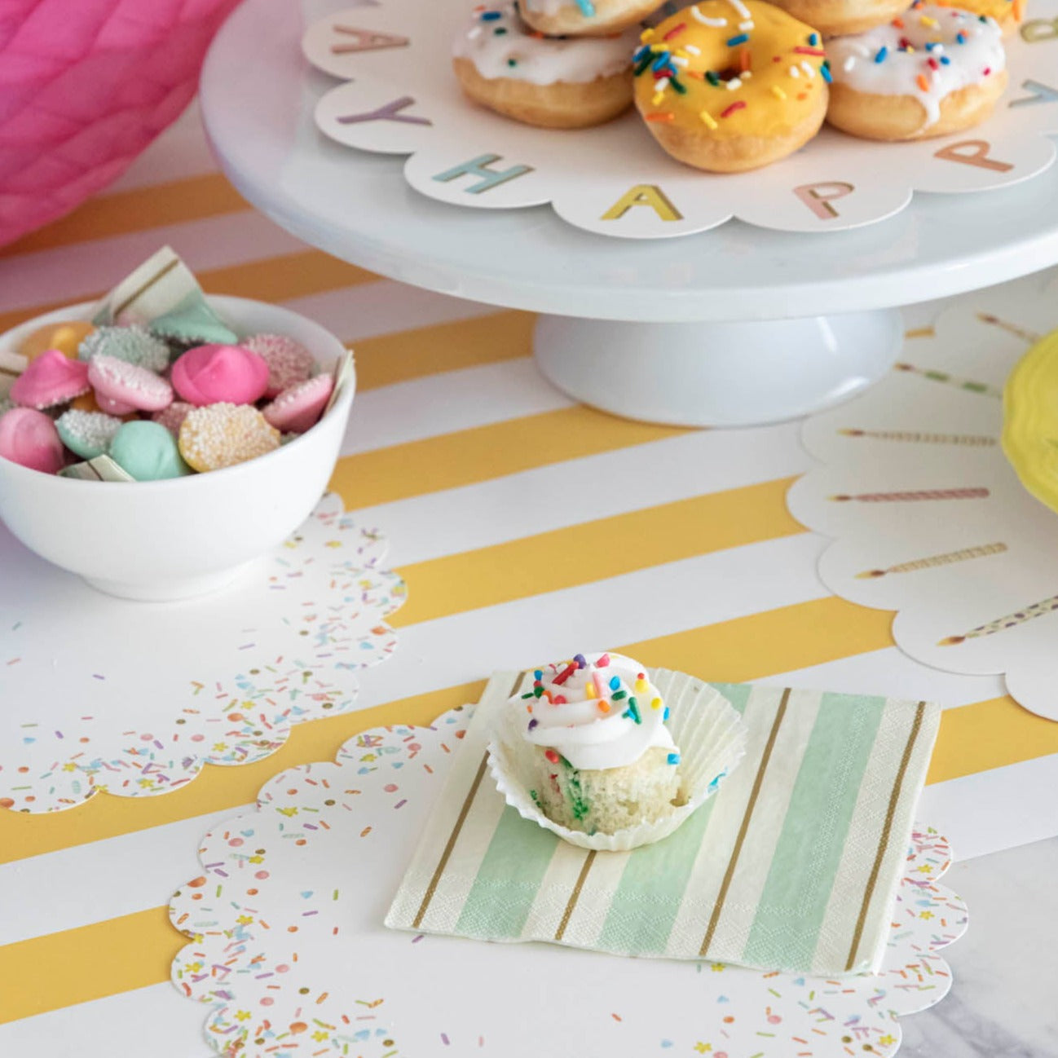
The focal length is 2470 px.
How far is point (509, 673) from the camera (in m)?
0.687
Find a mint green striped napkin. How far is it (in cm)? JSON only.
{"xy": [720, 860], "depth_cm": 62.0}
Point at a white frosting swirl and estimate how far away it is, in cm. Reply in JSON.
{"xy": [593, 711], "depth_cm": 61.5}
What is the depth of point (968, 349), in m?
0.822
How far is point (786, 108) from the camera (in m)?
0.696
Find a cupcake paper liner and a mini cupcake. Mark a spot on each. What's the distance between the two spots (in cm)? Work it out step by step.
Cupcake paper liner: pixel (692, 738), depth ≈ 64.7 cm
Mini cupcake: pixel (611, 749), depth ≈ 60.9 cm
Offset across the image ≈ 2.2 cm
Depth offset = 64.7 - 60.9 = 3.8 cm
Straight-line distance = sqrt(offset across the image^2 + depth offset^2) = sqrt(2.2^2 + 3.8^2) = 4.4 cm
